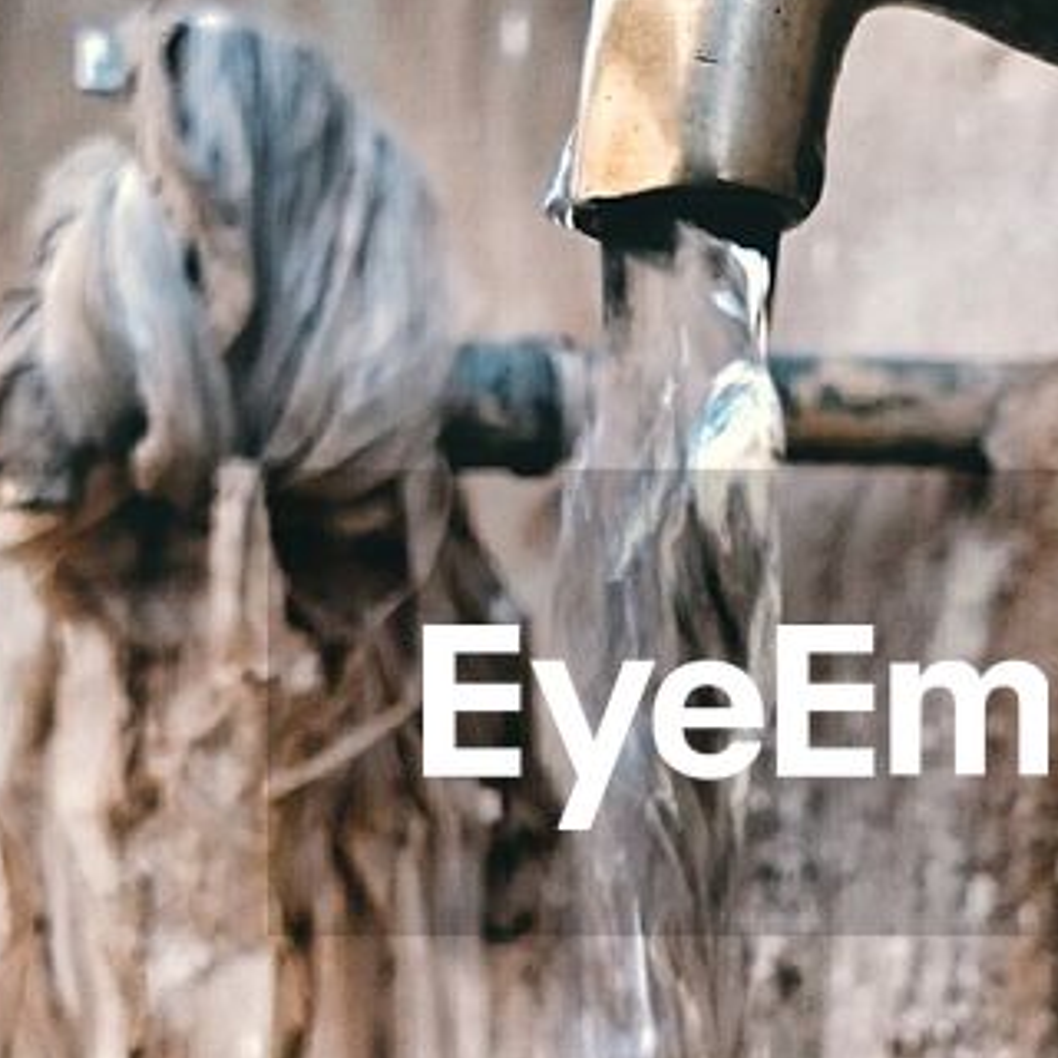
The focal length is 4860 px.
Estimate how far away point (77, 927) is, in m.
0.775
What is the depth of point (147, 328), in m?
0.698
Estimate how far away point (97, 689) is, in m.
0.763
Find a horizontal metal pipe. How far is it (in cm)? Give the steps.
Pixel: (808, 388)
Edges: (451, 401), (996, 411)
Span in the image = sqrt((996 - 451)**2 + (411 - 401)**2) = 545 px
Real span ~ 7.7 cm
Depth = focal length * real span / span in the image = 4860 * 7.7 / 545 = 68.7 cm
